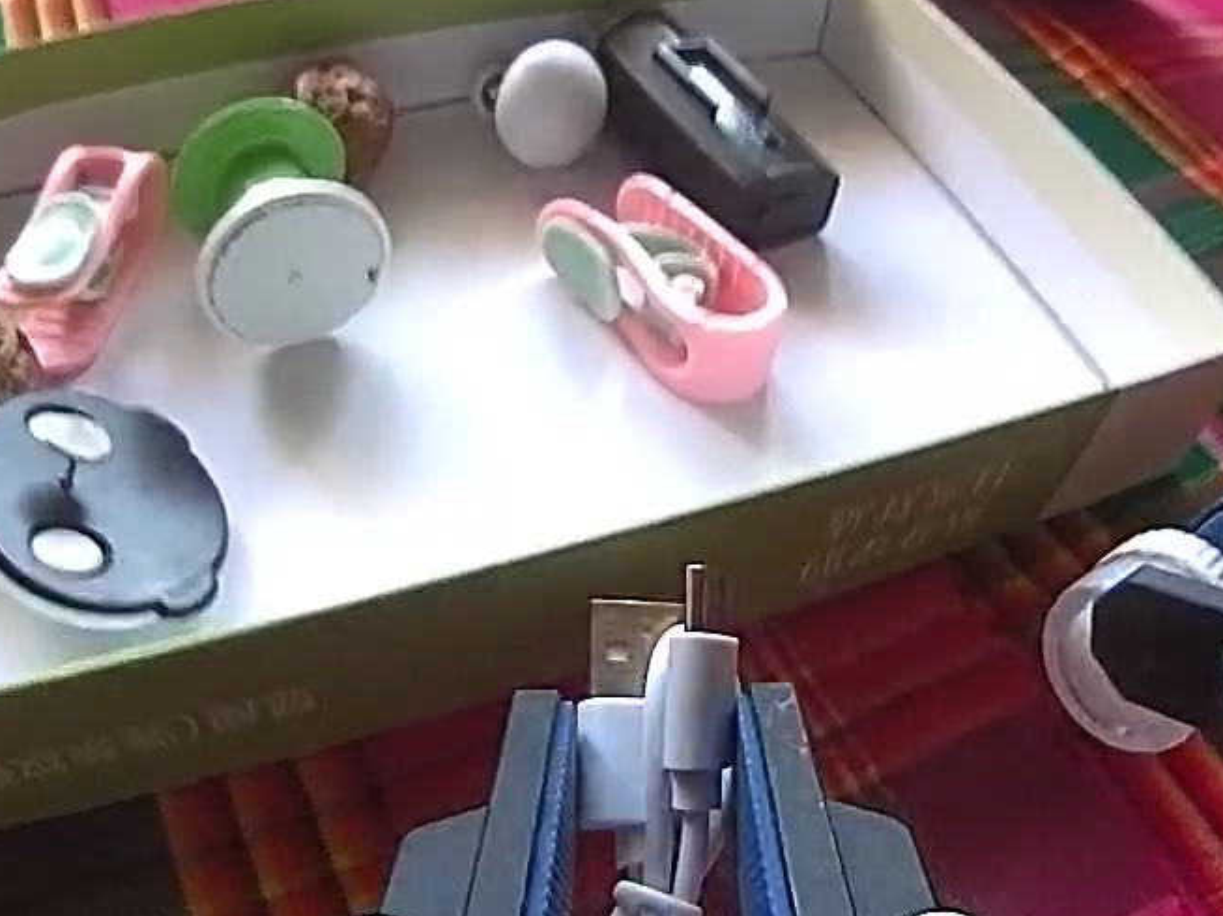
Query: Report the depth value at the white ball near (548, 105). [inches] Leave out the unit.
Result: 8.8
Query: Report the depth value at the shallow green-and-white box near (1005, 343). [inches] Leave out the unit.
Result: 8.6
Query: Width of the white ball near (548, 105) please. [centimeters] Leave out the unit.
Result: 2.5
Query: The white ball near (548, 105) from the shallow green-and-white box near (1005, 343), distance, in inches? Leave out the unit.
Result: 4.0
